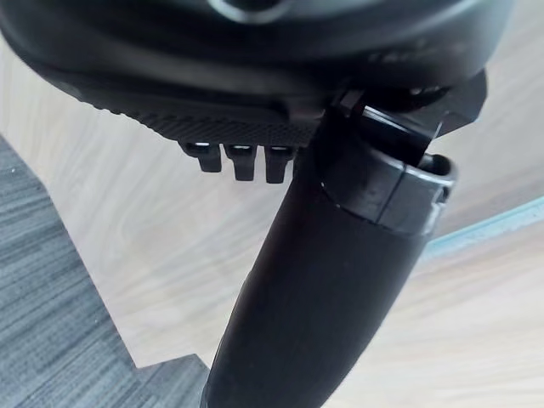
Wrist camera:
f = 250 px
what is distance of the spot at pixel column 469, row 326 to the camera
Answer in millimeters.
268 mm.

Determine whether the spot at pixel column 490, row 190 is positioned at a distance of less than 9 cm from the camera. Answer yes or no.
No.

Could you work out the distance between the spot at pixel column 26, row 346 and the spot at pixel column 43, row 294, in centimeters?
9.9 cm.

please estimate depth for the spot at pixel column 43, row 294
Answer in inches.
20.4 in.

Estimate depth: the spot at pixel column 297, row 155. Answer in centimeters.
10.9 cm.

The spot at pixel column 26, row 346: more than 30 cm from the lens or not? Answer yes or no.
Yes.

